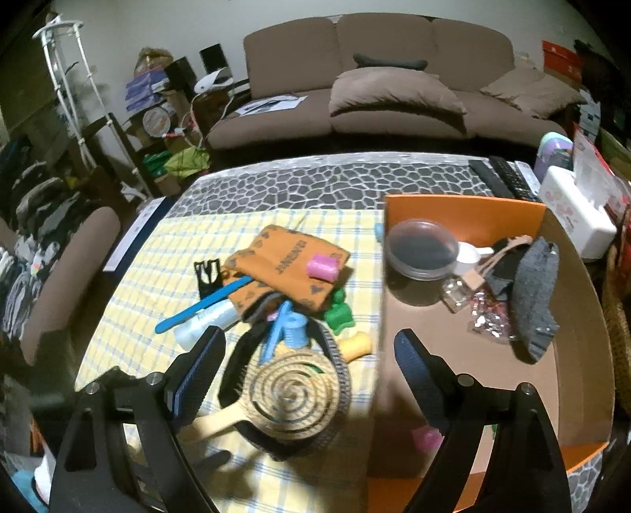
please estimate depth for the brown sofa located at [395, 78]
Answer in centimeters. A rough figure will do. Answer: About 71 cm.
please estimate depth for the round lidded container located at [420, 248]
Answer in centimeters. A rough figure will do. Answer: About 24 cm.
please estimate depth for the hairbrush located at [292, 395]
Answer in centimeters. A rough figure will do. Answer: About 18 cm.
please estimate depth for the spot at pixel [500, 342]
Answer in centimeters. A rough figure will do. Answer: About 20 cm.
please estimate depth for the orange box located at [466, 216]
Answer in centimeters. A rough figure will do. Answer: About 25 cm.
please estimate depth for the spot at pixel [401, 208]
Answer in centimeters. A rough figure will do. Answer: About 26 cm.
